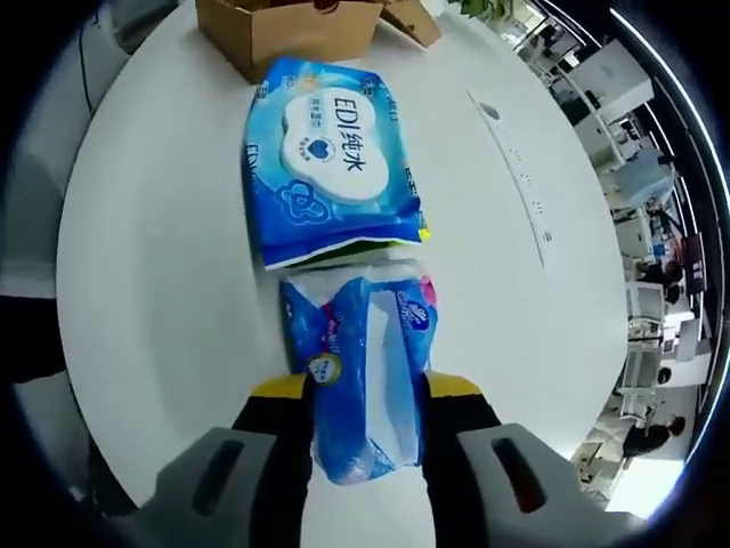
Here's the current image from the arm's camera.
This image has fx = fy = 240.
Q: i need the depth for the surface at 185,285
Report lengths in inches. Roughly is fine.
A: 5 in.
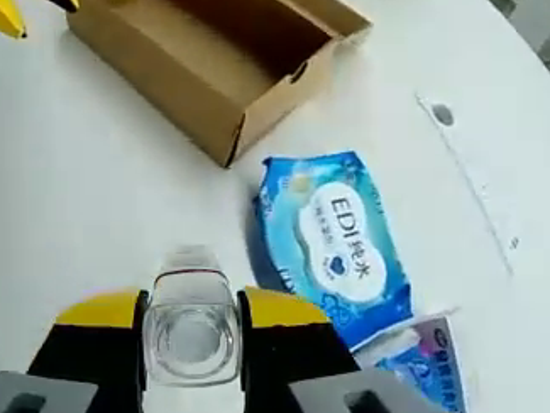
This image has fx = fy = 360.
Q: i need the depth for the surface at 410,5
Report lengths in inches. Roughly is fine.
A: 23 in.
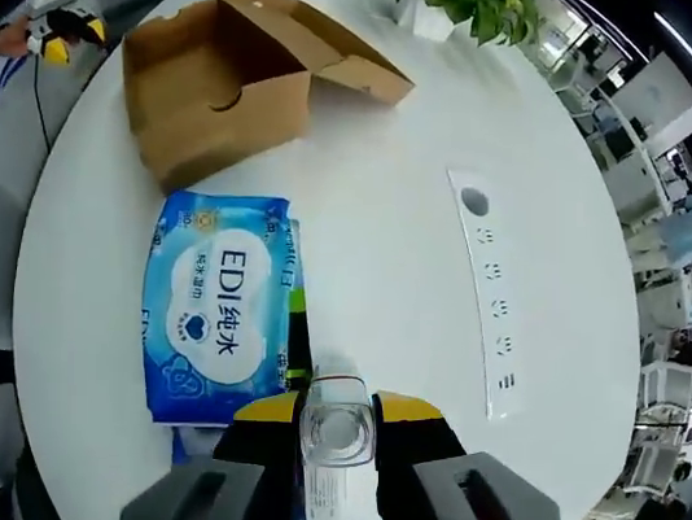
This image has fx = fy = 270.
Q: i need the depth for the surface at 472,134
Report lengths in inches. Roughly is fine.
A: 13 in.
